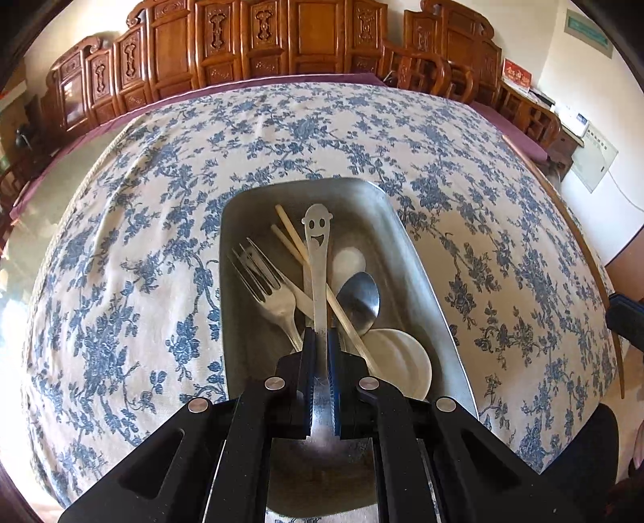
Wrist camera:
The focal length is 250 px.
the fork located at (270, 290)-the table located at (141, 241) closer to camera:
The fork
lens-to-metal tray located at (242, 225) distance:
18.1 centimeters
camera range to the smiley-handled spoon located at (318, 258):
14.2 centimeters
